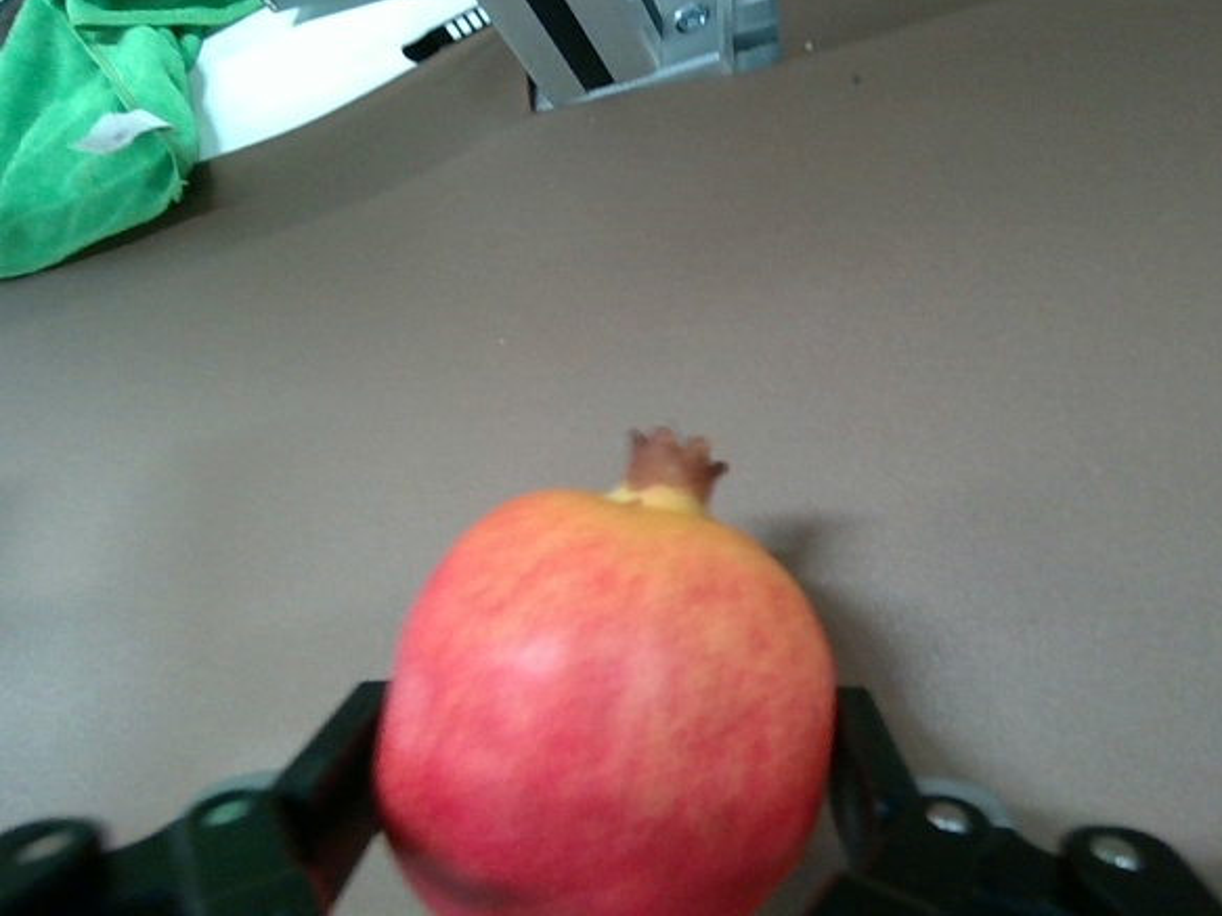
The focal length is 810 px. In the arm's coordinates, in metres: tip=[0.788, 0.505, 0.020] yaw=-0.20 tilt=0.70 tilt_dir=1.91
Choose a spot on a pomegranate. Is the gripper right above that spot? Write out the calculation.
Pomegranate: at (608, 728)
Where the gripper would land: (622, 711)
Gap right in the picture ≈ 0.023 m
Gap up in the picture ≈ -0.010 m
Picture right, in the arm's axes = (cos(yaw), sin(yaw)) = (cos(-0.20), sin(-0.20)) = (0.980, -0.199)
Picture up, in the arm's axes = (-sin(yaw), cos(yaw)) = (0.199, 0.980)
Move = gap right · picture right + gap up · picture up = 0.023 · (0.980, -0.199) + (-0.010) · (0.199, 0.980) = (0.021, -0.014) m
Target = tip + move = (0.788, 0.505) + (0.021, -0.014) = (0.809, 0.491) m
Length of the move = √(0.021² + (-0.014)²) = 0.025 m
Lined up (within 0.02 m)? 0.025 ≥ 0.02, so no
